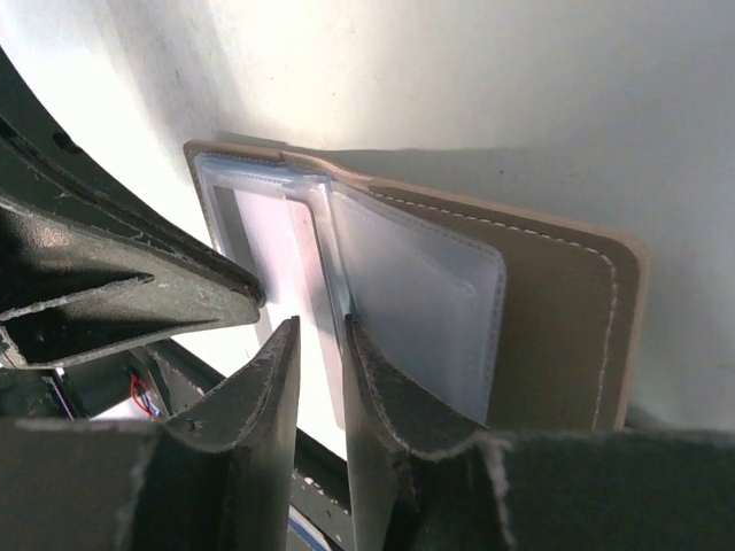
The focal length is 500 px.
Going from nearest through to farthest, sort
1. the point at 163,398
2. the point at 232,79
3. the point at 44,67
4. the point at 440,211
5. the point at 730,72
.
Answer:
1. the point at 730,72
2. the point at 440,211
3. the point at 232,79
4. the point at 44,67
5. the point at 163,398

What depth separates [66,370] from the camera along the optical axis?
1.506 feet

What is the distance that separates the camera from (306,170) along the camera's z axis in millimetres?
136

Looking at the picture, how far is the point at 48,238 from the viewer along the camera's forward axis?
14.1 cm

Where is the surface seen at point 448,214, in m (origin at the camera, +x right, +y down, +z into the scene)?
(0.017, -0.013, 0.106)

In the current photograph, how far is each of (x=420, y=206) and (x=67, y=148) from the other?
0.387 ft

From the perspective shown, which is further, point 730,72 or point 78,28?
point 78,28

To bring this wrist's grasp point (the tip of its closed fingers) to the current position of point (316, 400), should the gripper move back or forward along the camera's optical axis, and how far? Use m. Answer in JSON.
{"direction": "forward", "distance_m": 0.038}

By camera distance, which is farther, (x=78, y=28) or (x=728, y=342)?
(x=78, y=28)

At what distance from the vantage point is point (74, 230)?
5.28 inches

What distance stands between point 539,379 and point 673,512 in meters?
0.077

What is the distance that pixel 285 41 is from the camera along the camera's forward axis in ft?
0.416

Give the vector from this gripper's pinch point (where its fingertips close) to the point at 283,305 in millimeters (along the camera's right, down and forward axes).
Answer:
(-15, -7, 20)

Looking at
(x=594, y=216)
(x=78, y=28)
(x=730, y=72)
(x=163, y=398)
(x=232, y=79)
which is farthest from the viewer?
(x=163, y=398)

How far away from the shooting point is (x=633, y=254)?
0.082 meters

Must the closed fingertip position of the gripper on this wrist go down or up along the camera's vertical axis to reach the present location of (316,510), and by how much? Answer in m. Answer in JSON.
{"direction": "down", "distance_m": 0.109}

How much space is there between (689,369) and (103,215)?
14.8 centimetres

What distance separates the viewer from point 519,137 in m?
0.091

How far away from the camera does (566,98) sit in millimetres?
82

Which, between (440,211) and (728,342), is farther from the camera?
(440,211)

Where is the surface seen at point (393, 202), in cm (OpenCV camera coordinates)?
(0.6, -1.7, 11.7)

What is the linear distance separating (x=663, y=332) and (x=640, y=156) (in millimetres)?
30

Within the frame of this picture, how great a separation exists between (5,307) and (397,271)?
122 millimetres

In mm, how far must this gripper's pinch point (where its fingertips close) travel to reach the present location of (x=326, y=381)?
31

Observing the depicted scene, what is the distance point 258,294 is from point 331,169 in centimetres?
5.7

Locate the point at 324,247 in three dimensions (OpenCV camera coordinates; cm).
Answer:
(-1.2, -0.8, 14.0)

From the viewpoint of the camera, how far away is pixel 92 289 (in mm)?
148
